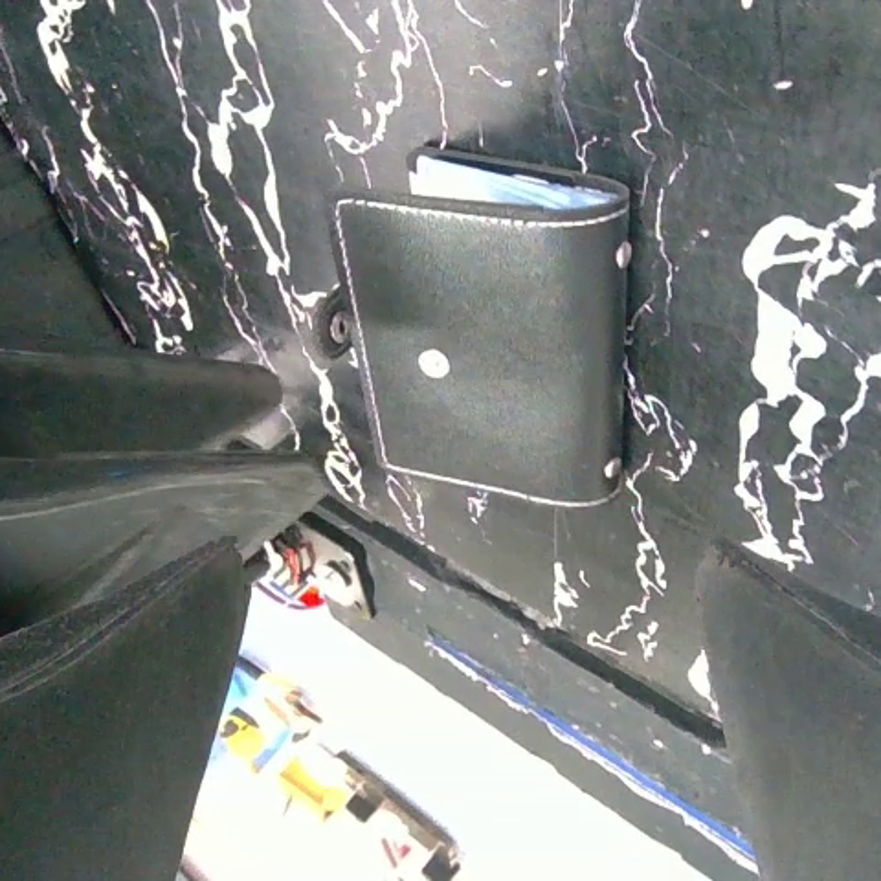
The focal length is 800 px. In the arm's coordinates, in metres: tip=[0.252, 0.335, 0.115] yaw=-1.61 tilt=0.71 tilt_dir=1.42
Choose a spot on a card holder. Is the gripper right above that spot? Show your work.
Card holder: pixel (485, 283)
Spot straight below the gripper: (718, 312)
Error right in the picture: about -0.052 m
Error up in the picture: about 0.002 m
Picture right, in the arm's axes = (cos(yaw), sin(yaw)) = (cos(-1.61), sin(-1.61)) = (-0.039, -0.999)
Picture up, in the arm's axes = (-sin(yaw), cos(yaw)) = (0.999, -0.039)
Move = error right * picture right + error up * picture up = -0.052 * (-0.039, -0.999) + 0.002 * (0.999, -0.039) = (0.004, 0.052) m
Goal = tip + move = (0.252, 0.335) + (0.004, 0.052) = (0.256, 0.387) m
Distance to move = sqrt(0.004^2 + 0.052^2) = 0.052 m
Lined up (within 0.02 m)? 0.052 >= 0.02, so no
